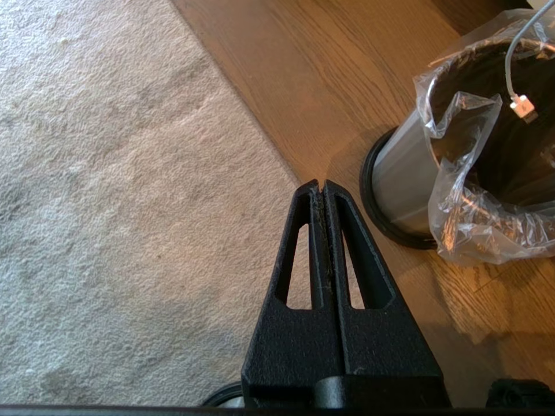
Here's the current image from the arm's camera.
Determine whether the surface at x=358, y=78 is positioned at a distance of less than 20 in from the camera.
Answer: No
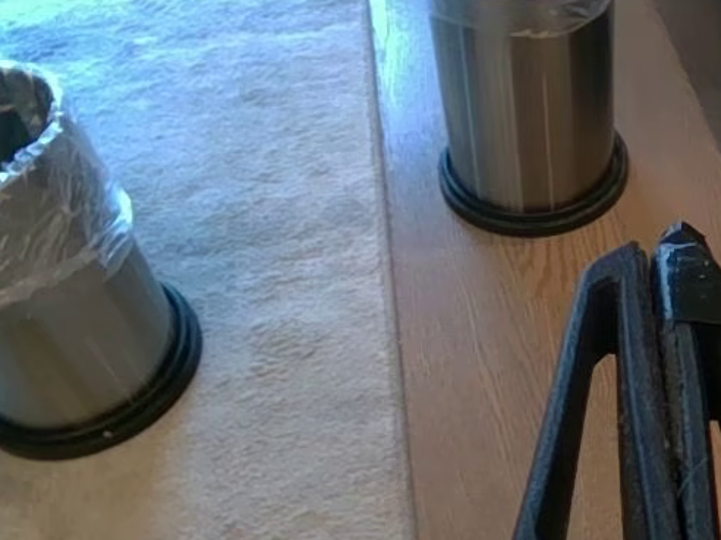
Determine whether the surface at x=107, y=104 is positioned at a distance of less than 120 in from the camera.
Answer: Yes
